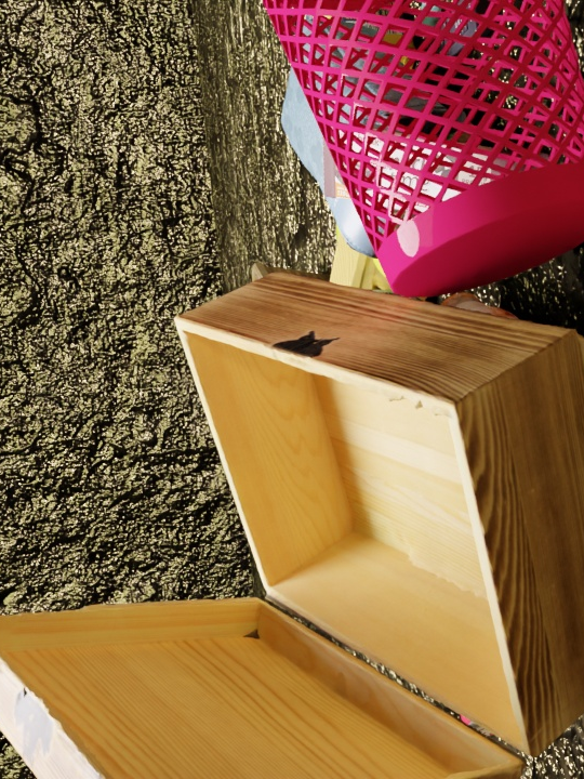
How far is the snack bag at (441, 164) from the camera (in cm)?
64.2
